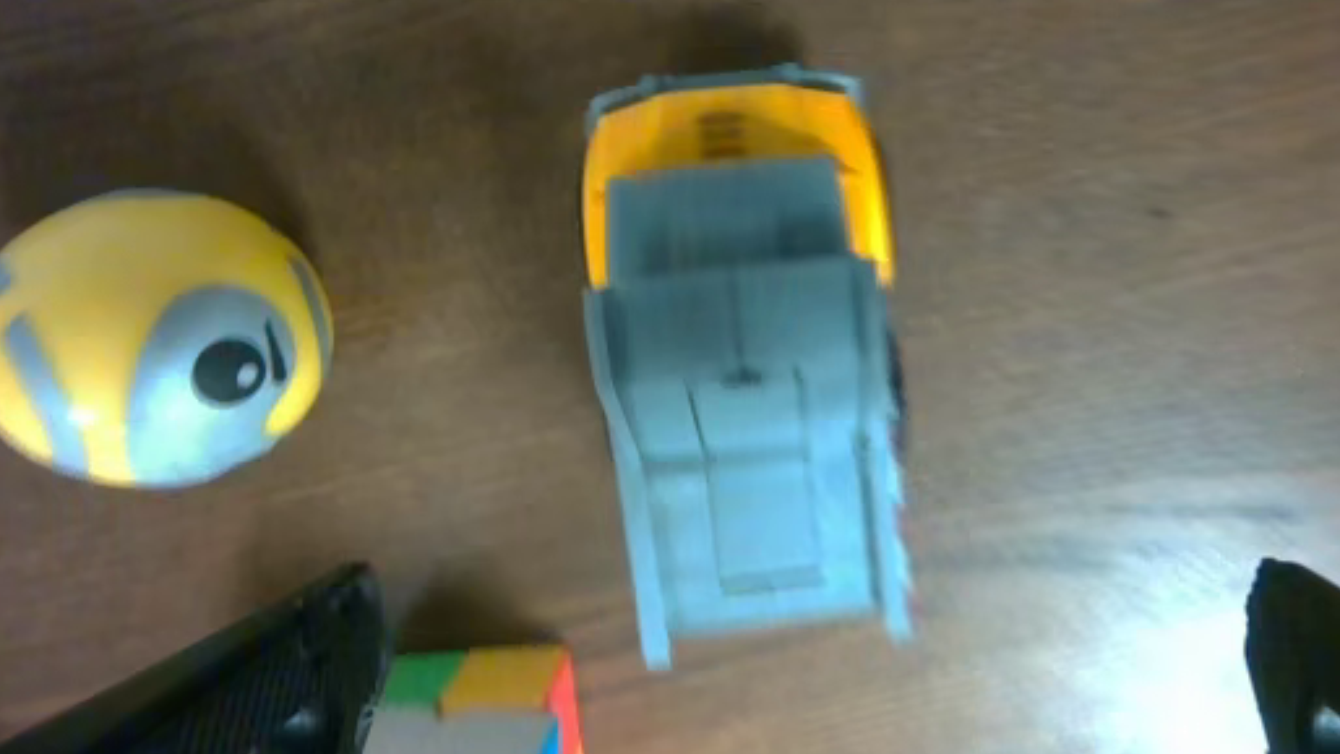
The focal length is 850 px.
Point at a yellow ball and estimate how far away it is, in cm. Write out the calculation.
Pixel: (152, 322)
Edges: (149, 191), (149, 486)
Size in pixels = 486 - 191 = 295 px
Physical size ≈ 5.5 cm
Depth = focal length · physical size / size in pixels = 850 · 5.5 / 295 = 15.8 cm
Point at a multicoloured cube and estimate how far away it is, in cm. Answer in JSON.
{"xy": [475, 713], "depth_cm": 18.6}
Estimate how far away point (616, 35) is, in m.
0.196
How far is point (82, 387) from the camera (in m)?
0.145
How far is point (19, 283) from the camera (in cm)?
14.5
